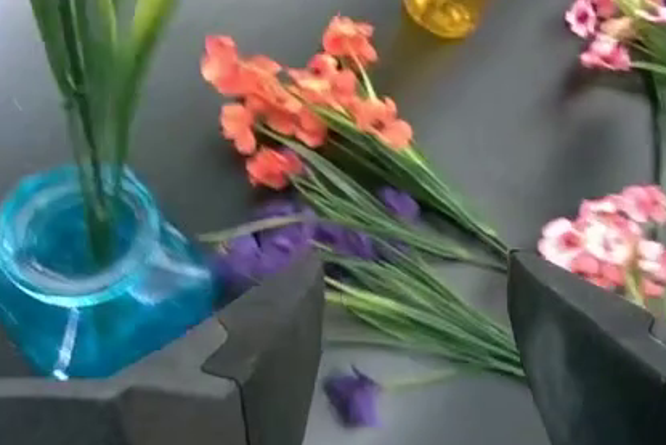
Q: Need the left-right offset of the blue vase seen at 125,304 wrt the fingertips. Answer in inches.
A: 3.9 inches left
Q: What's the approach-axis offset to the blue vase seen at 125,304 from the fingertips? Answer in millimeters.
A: 62 millimeters
